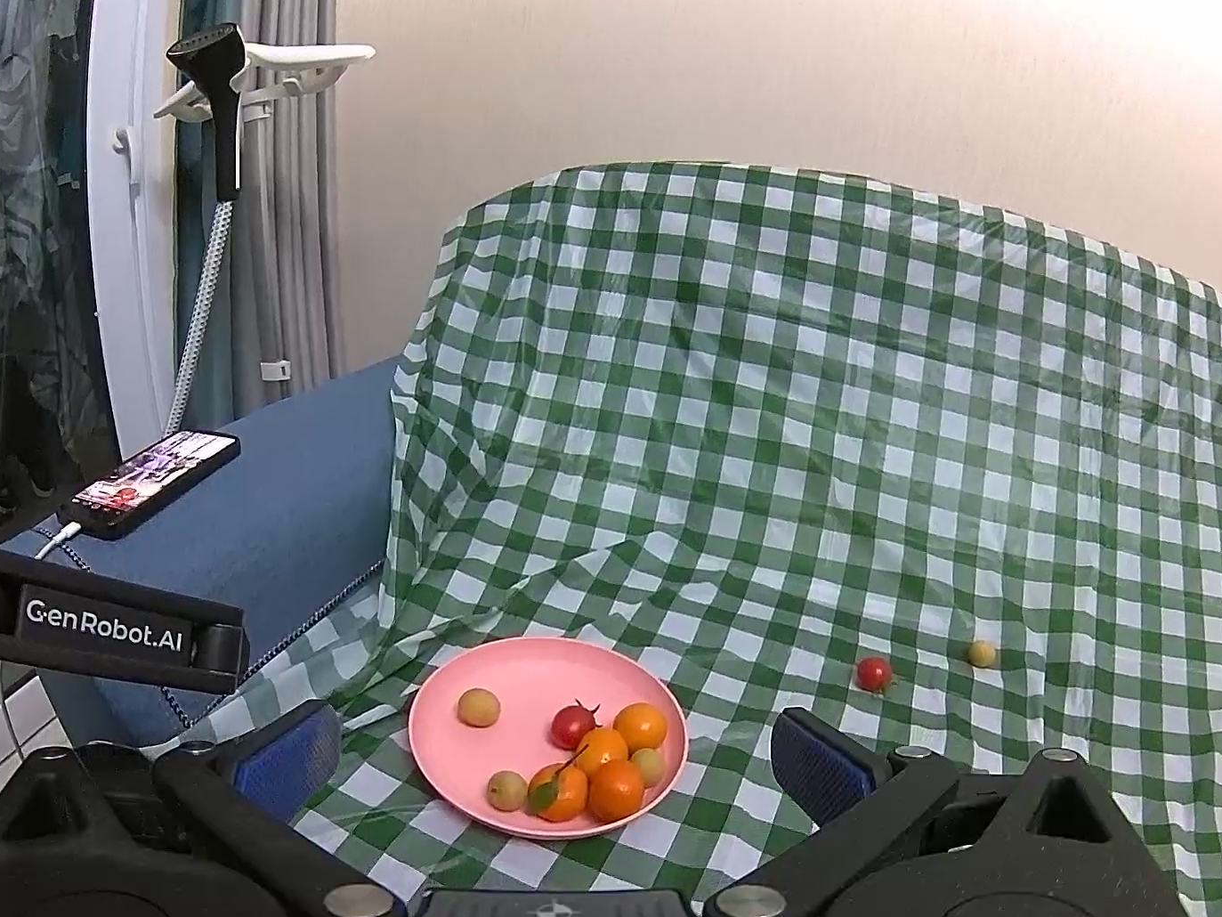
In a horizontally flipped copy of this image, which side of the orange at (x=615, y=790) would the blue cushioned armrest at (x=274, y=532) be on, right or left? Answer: Right.
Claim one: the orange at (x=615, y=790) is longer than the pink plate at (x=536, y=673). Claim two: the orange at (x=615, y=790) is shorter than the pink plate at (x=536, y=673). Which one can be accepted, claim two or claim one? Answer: Claim two.
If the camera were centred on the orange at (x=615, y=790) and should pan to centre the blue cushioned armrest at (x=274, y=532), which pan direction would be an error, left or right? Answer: Right.
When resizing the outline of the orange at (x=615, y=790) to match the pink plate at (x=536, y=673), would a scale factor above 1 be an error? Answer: No.
